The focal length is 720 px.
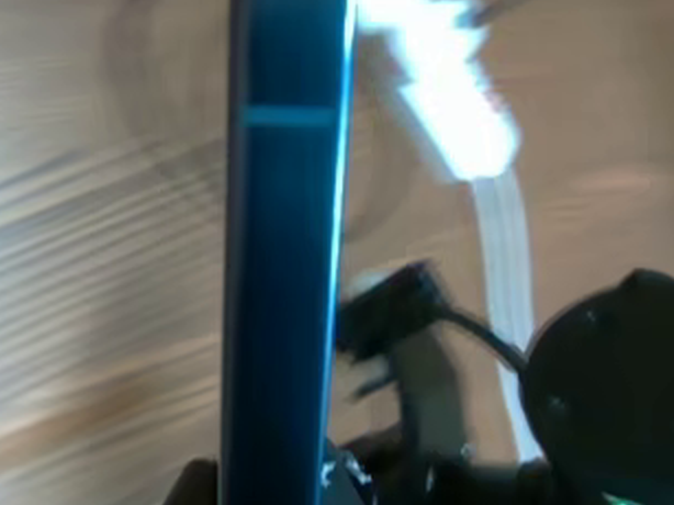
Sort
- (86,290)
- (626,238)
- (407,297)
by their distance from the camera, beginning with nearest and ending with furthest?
(407,297) < (86,290) < (626,238)

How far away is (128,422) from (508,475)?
0.228 metres

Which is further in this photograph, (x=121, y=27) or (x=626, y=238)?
(x=626, y=238)

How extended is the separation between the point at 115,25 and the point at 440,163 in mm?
311

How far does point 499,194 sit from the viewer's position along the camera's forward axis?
0.689 meters

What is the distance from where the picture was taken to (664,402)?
0.556ft

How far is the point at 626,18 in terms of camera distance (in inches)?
36.66

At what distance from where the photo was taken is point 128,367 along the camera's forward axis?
39.8 cm

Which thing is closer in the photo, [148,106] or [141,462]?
[141,462]

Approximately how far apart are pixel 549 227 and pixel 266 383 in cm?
71.6

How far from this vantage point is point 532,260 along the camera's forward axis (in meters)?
0.713

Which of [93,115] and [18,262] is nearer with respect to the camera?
[18,262]

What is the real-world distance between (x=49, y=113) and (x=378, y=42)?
271 mm

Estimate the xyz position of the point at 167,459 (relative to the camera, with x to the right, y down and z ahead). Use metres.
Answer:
(-0.099, 0.121, 0.409)

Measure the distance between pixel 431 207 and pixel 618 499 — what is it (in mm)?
458

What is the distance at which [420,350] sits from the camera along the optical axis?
0.267m

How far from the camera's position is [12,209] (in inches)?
14.22

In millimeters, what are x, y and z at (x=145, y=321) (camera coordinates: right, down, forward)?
(-113, 41, 410)

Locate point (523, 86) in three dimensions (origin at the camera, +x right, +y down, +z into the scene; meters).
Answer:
(0.183, -0.166, 0.744)

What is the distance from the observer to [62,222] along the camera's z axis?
38.1 centimetres

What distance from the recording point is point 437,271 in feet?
1.994

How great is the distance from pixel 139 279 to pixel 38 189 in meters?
0.079

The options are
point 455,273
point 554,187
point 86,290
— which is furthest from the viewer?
point 554,187
